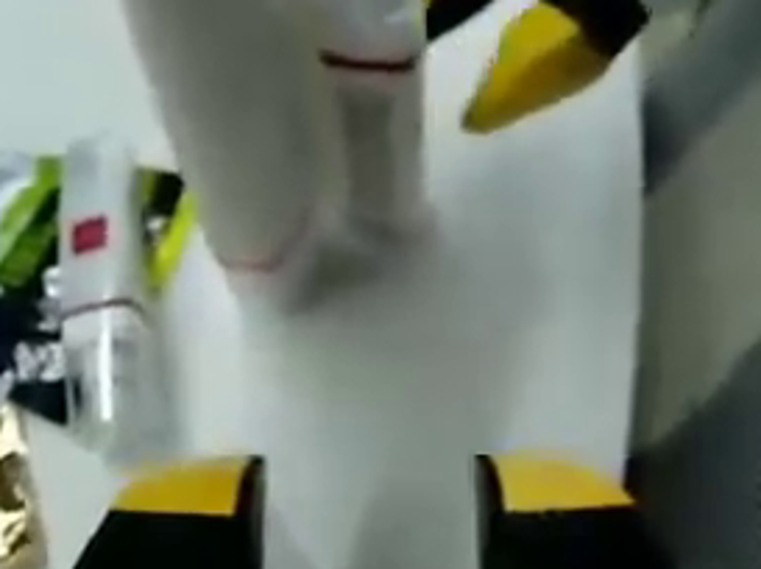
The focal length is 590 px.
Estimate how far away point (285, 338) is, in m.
0.20
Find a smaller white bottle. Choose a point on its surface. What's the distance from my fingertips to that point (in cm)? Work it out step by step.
Where the fingertips would meet: pixel (338, 431), depth ~ 12.4 cm
Smaller white bottle: pixel (377, 40), depth ~ 15.5 cm
Forward = object depth - fingertip depth = 15.5 - 12.4 = 3.1 cm
Right of the fingertips ~ 1.0 cm
Down from the fingertips ~ -9.4 cm
Straight-line distance = sqrt(forward**2 + right**2 + down**2) = sqrt(3.1**2 + 1.0**2 + (-9.4)**2) = 9.9 cm
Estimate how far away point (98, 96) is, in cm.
29.7
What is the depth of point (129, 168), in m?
0.22
